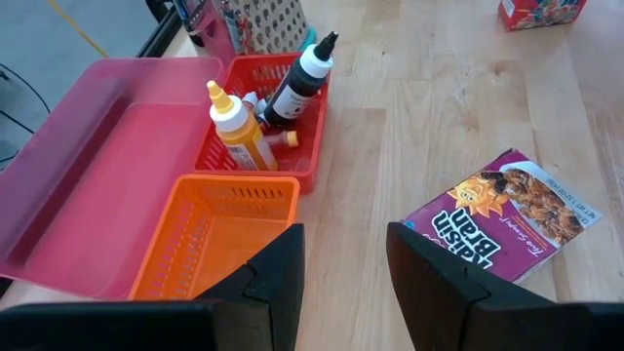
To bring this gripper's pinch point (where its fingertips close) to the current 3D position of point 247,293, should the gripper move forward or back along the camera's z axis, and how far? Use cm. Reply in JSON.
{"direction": "back", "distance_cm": 4.9}

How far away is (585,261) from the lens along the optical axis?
0.764ft

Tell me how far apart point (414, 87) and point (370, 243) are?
189 mm

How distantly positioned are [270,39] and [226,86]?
0.08m

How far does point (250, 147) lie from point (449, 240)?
0.566 feet

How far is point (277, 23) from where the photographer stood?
362 mm

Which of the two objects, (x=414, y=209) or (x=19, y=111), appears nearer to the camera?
(x=414, y=209)

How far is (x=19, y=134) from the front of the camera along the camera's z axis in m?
1.79

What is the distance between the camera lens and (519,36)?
0.36 m

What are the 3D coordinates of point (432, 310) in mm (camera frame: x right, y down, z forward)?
(28, 31, 73)

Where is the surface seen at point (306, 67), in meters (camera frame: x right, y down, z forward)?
(-0.007, -0.098, 0.277)

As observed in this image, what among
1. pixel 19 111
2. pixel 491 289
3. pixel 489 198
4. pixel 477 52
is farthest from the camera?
pixel 19 111

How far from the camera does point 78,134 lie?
0.37 meters

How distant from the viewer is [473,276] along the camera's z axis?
6.8cm

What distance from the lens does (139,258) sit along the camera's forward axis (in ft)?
1.00

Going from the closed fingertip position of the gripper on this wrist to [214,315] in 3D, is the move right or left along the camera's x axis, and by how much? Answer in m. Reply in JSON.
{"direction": "left", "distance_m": 0.022}

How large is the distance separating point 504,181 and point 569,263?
0.262ft

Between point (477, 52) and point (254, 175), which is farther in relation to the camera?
point (477, 52)

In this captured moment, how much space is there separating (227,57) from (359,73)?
0.504 feet

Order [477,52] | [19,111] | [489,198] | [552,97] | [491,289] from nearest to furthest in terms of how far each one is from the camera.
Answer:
[491,289] < [489,198] < [552,97] < [477,52] < [19,111]

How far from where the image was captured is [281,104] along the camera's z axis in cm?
31.1

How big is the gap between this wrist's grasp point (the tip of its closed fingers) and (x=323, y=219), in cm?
18.2

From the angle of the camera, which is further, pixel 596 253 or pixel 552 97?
pixel 552 97

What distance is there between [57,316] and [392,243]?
8.3cm

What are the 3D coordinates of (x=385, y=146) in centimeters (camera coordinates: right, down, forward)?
(7.1, -3.3, 31.8)

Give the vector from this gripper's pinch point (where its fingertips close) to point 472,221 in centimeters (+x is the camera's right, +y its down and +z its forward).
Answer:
(10.1, 1.1, 11.1)

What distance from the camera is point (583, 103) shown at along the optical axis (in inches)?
11.87
